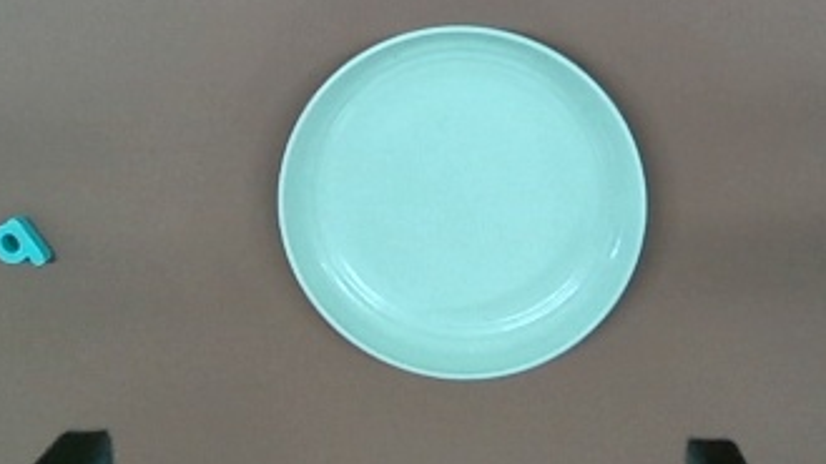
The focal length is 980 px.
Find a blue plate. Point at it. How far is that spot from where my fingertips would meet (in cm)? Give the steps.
Where the fingertips would meet: at (409, 460), depth ≈ 16.4 cm
Blue plate: at (463, 179), depth ≈ 54.0 cm
Ahead = object depth - fingertip depth = 54.0 - 16.4 = 37.6 cm
Right of the fingertips ≈ 0.5 cm
Down from the fingertips ≈ -2.0 cm
Total distance = √(ahead² + right² + down²) = √(37.6² + 0.5² + (-2.0)²) = 37.7 cm
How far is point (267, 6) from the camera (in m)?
0.531
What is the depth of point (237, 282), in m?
0.566
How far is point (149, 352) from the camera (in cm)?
57.8
